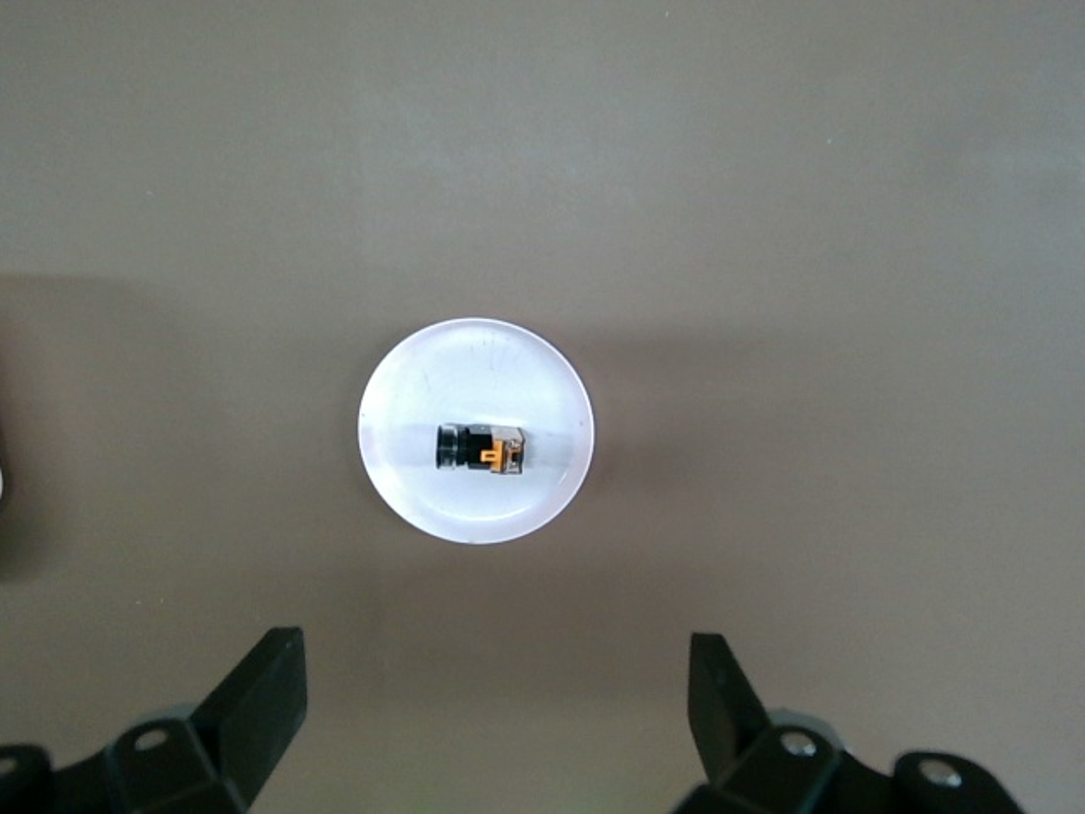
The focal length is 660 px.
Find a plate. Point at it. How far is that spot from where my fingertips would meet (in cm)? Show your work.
Where the fingertips would meet: pixel (503, 648), depth ≈ 16.4 cm
Plate: pixel (461, 372), depth ≈ 52.1 cm
Ahead = object depth - fingertip depth = 52.1 - 16.4 = 35.7 cm
Right of the fingertips ≈ -5.6 cm
Down from the fingertips ≈ -9.0 cm
Distance = √(ahead² + right² + down²) = √(35.7² + (-5.6)² + (-9.0)²) = 37.2 cm
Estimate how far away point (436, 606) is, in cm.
57.4
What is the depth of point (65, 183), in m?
0.483
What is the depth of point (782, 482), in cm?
54.9
